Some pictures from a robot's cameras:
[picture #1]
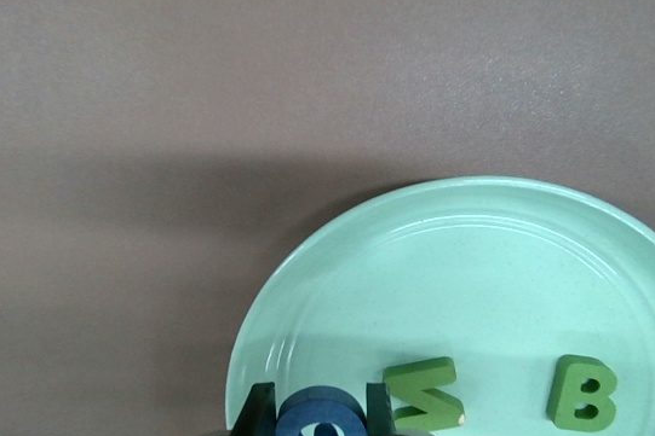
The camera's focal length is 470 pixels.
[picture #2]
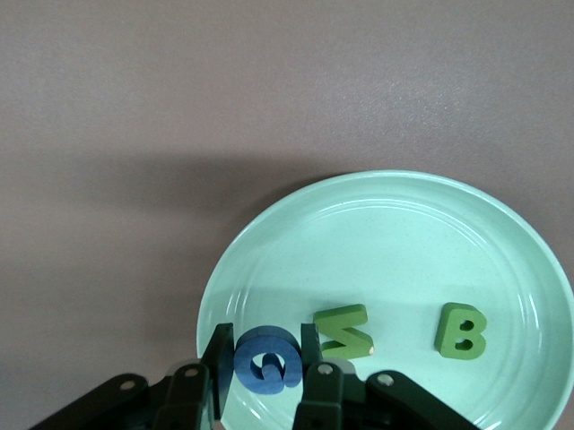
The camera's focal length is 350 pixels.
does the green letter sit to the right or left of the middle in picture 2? Right.
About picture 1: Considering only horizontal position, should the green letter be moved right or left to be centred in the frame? Left.
